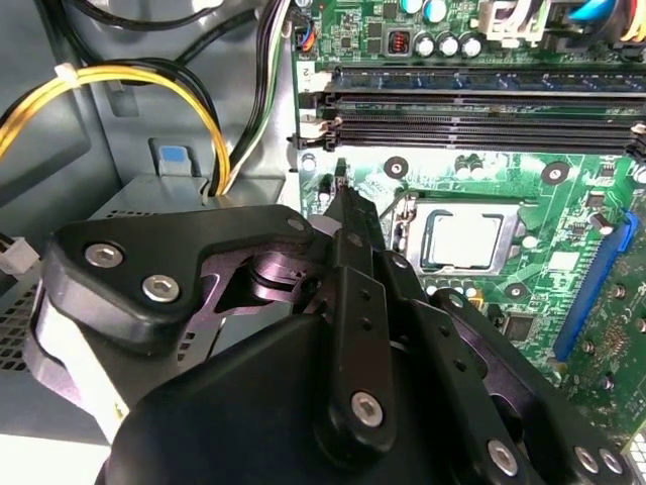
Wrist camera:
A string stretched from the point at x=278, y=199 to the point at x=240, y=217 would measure 10 centimeters.
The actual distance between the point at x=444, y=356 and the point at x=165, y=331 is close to 6 centimeters.
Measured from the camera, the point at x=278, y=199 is 20 centimeters away.
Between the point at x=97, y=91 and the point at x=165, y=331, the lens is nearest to the point at x=165, y=331.
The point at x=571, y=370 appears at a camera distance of 24 centimeters.
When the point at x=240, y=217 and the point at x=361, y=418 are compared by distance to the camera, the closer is the point at x=361, y=418.
